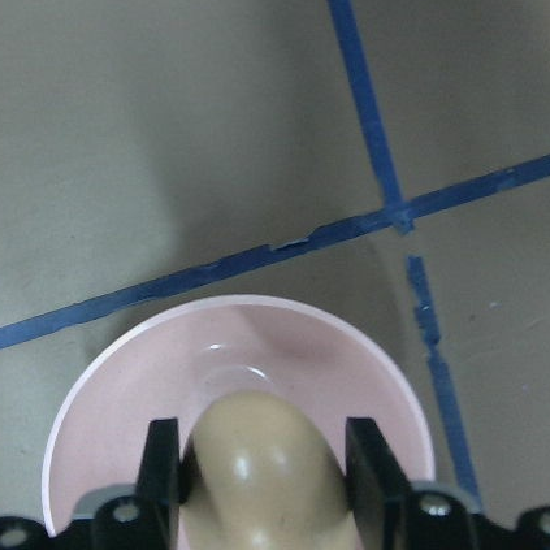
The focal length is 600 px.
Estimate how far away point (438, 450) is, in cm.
31.2
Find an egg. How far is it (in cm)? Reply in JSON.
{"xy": [261, 472], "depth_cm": 14.6}
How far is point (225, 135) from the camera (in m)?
0.295
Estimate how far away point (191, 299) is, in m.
0.302
